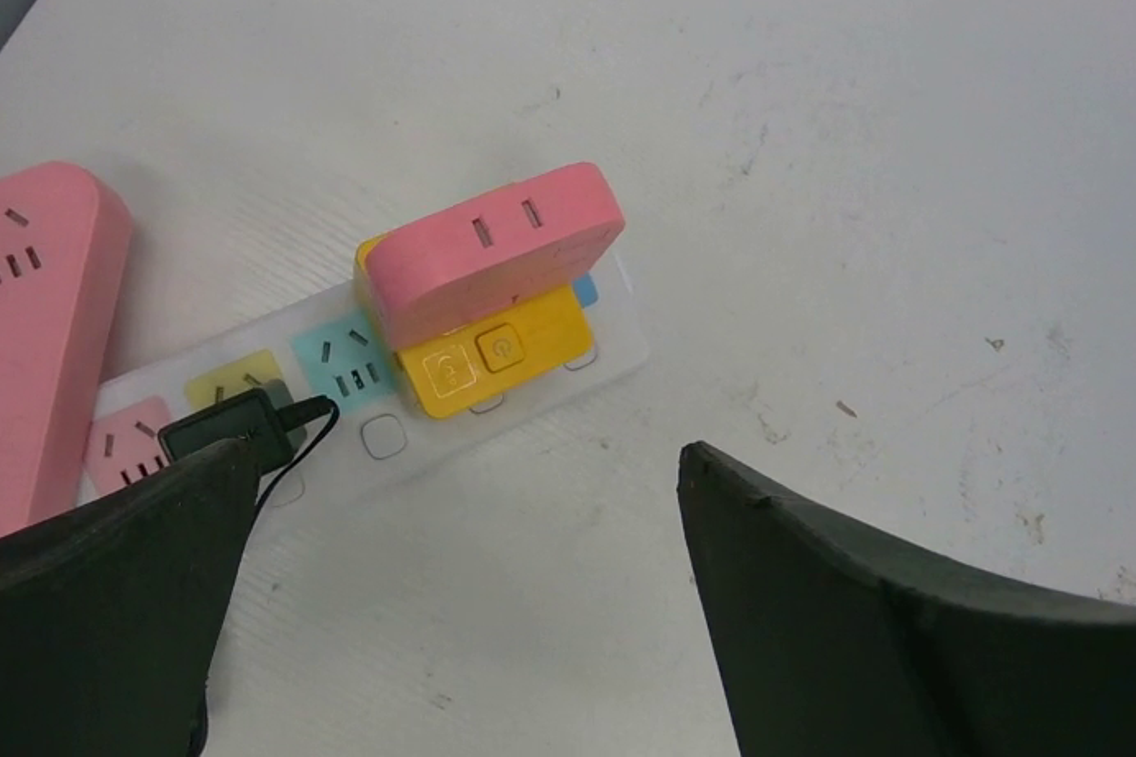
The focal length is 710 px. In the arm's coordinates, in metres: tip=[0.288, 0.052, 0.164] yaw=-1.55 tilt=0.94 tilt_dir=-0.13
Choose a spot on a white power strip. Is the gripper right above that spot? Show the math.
White power strip: at (388, 444)
Spot straight below the gripper: (411, 428)
Error right in the image ≈ -0.008 m
Error up in the image ≈ -0.006 m
Image right, in the arm's axes = (cos(yaw), sin(yaw)) = (cos(-1.55), sin(-1.55)) = (0.021, -1.000)
Image up, in the arm's axes = (-sin(yaw), cos(yaw)) = (1.000, 0.021)
Move = error right × image right + error up × image up = -0.008 × (0.021, -1.000) + (-0.006) × (1.000, 0.021) = (-0.006, 0.008) m
Target = tip + move = (0.288, 0.052) + (-0.006, 0.008) = (0.282, 0.060) m
Distance to move = √((-0.006)² + 0.008²) = 0.010 m
Lined up (within 0.02 m)? 0.010 < 0.02, so yes
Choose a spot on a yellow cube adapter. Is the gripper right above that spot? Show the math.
Yellow cube adapter: at (485, 358)
Spot straight below the gripper: (411, 428)
Error right in the image ≈ 0.017 m
Error up in the image ≈ 0.024 m
Image right, in the arm's axes = (cos(yaw), sin(yaw)) = (cos(-1.55), sin(-1.55)) = (0.021, -1.000)
Image up, in the arm's axes = (-sin(yaw), cos(yaw)) = (1.000, 0.021)
Move = error right × image right + error up × image up = 0.017 × (0.021, -1.000) + 0.024 × (1.000, 0.021) = (0.024, -0.016) m
Target = tip + move = (0.288, 0.052) + (0.024, -0.016) = (0.312, 0.036) m
Distance to move = √(0.024² + (-0.016)²) = 0.029 m
Lined up (within 0.02 m)? 0.029 ≥ 0.02, so no
